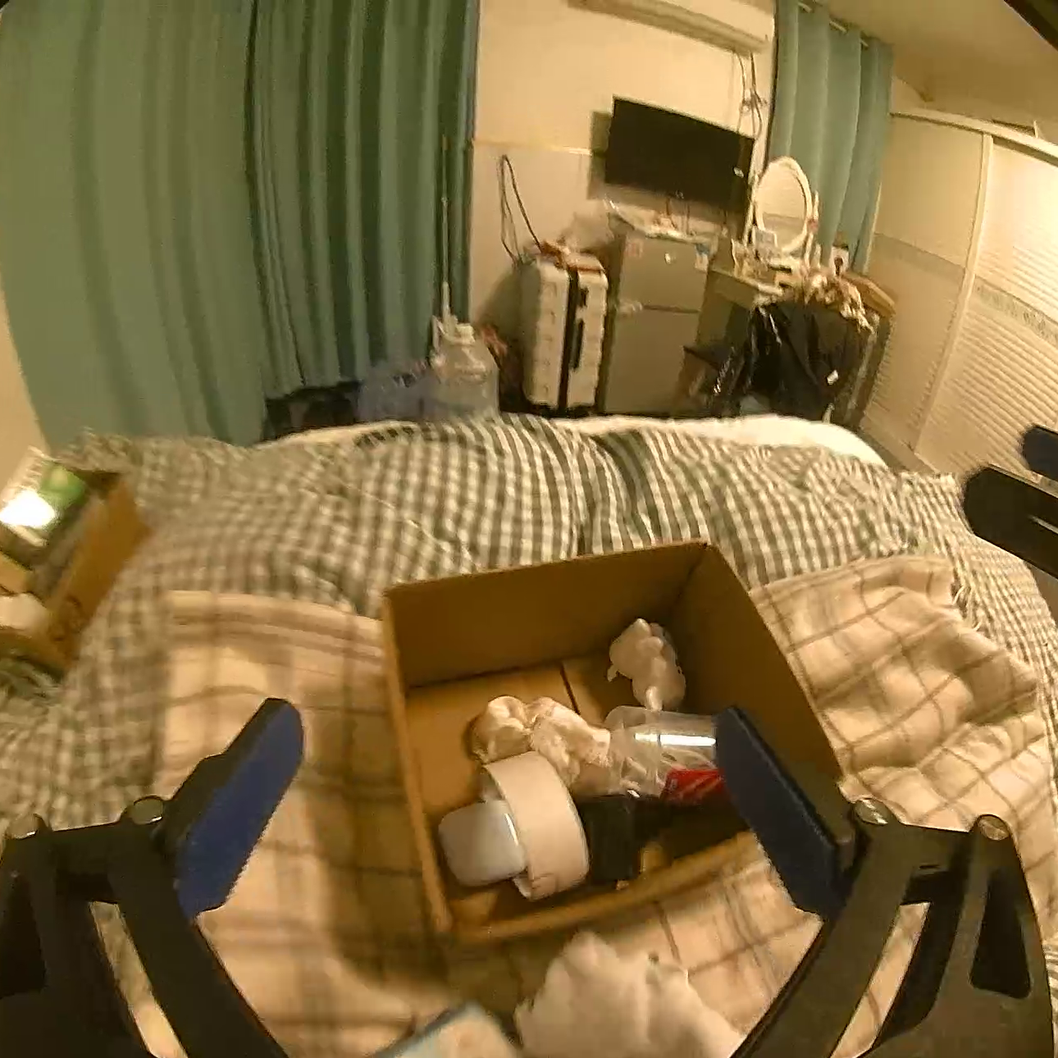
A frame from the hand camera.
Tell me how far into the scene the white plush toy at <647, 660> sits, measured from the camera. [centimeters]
32.9
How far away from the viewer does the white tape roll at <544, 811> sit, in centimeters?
21.9
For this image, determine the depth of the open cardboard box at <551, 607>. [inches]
12.5
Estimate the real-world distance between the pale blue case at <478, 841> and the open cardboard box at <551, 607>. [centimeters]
15.0
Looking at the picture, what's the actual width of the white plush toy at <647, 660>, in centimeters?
4.0
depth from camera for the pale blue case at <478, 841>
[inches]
8.9
